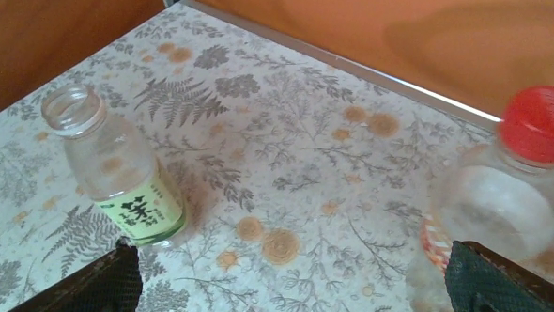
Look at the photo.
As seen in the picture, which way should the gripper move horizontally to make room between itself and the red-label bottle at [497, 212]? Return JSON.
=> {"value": "left"}
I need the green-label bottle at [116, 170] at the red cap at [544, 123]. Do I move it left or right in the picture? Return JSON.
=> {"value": "right"}
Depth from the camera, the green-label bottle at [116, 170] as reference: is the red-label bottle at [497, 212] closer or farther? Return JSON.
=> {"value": "closer"}
